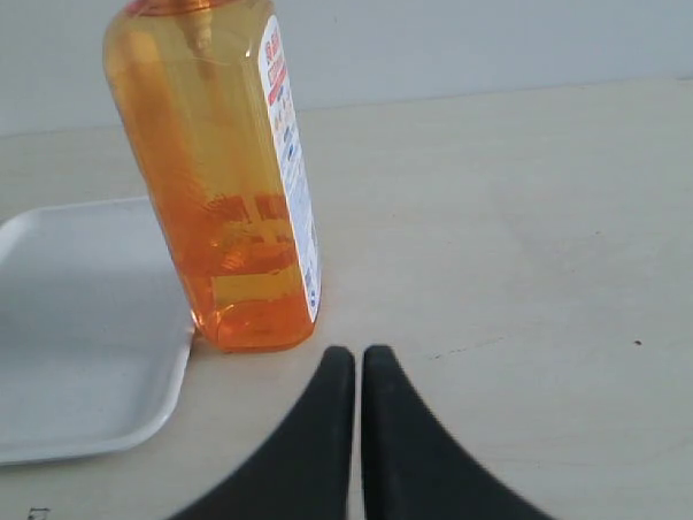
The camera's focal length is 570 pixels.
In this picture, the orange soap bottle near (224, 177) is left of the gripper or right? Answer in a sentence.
Compared with the jaws, the orange soap bottle near (224, 177) is off to the left.
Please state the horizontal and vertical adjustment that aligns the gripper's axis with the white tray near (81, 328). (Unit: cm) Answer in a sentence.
The sideways and vertical offset from the gripper's axis to the white tray near (81, 328) is 19.2 cm left and 12.6 cm down.
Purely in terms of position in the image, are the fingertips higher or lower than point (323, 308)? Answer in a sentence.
In the image, the fingertips appear lower than point (323, 308).
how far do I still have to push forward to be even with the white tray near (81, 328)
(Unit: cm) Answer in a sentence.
The forward distance from the fingertips along the gripper's axis to the white tray near (81, 328) is 24.6 cm.
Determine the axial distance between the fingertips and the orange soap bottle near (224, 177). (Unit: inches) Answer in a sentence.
Measured along the approach axis, the fingertips are short of the orange soap bottle near (224, 177) by 7.1 in.
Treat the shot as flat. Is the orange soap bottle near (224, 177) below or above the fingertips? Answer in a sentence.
The orange soap bottle near (224, 177) appears above the fingertips in the shot.
